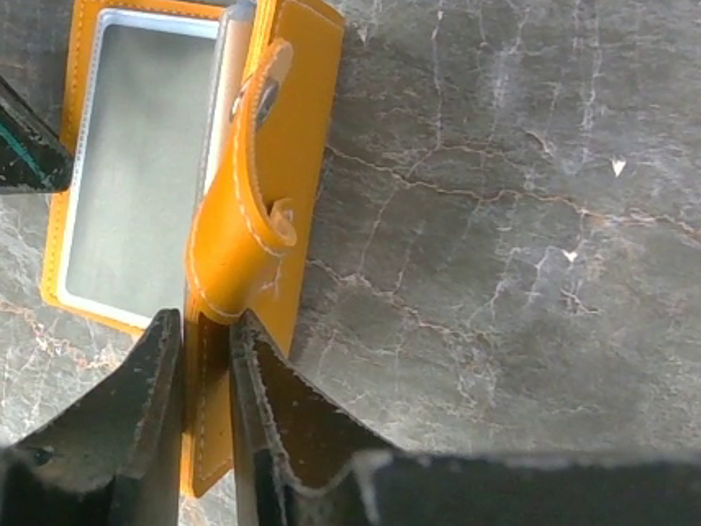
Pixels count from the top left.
distance from camera to the spot at [97, 326] (cm) = 22.7
distance from camera to the spot at [498, 53] (cm) = 18.7
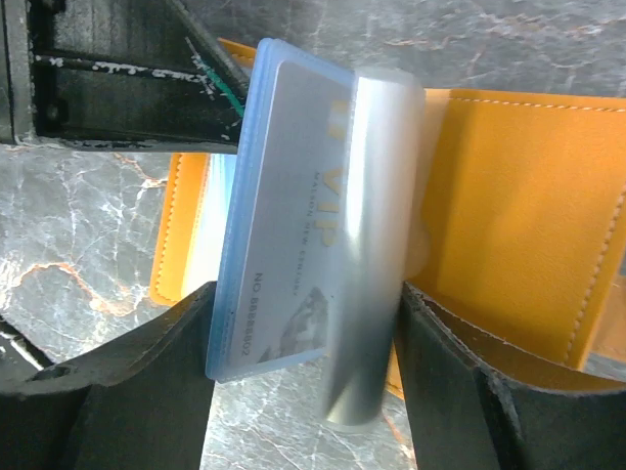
distance from camera to the spot at [283, 424] (cm) = 18.3
distance from camera to the spot at [333, 344] (cm) = 13.0
